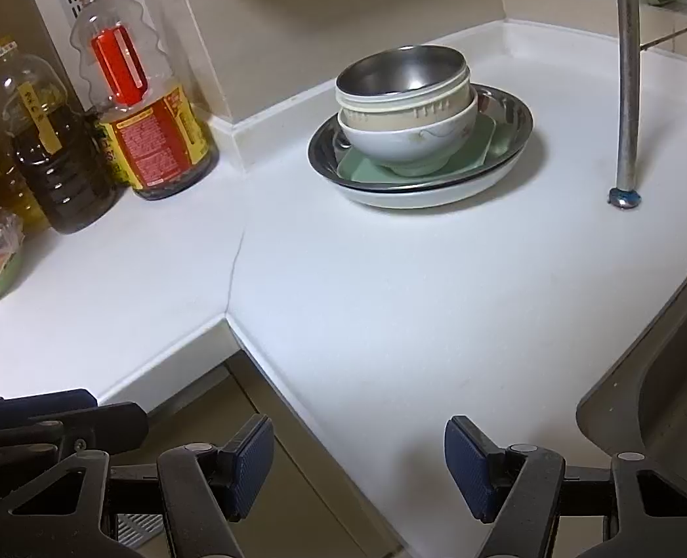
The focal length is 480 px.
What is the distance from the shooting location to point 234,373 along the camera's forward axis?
44.5cm

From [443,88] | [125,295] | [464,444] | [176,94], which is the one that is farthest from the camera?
[176,94]

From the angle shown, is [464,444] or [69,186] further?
[69,186]

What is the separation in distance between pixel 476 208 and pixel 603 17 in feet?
1.33

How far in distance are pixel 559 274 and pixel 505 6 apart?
21.83 inches

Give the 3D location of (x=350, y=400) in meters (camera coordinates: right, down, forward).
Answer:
(0.004, 0.075, 0.304)

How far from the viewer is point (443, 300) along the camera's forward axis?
0.35 m

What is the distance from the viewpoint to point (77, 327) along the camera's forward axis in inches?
17.45

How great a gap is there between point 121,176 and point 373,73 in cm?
40.1

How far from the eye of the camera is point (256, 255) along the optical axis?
0.45 meters

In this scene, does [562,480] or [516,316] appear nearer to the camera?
[562,480]

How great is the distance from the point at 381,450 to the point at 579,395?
122 mm

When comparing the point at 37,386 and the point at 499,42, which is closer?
the point at 37,386

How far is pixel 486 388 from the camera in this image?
28.6 centimetres

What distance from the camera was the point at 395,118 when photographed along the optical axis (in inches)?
15.10

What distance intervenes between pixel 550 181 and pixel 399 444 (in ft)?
0.95

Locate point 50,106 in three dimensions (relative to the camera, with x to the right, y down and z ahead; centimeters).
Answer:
(-37.4, -22.7, 53.1)

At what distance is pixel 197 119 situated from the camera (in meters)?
0.63

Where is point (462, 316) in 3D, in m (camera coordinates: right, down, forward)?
(0.082, 0.025, 0.334)

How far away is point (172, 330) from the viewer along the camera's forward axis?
15.68 inches

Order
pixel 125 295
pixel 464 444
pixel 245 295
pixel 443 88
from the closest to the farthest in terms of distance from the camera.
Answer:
pixel 464 444
pixel 443 88
pixel 245 295
pixel 125 295

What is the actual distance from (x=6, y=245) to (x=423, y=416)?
0.55 meters

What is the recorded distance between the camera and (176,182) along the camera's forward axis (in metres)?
0.58
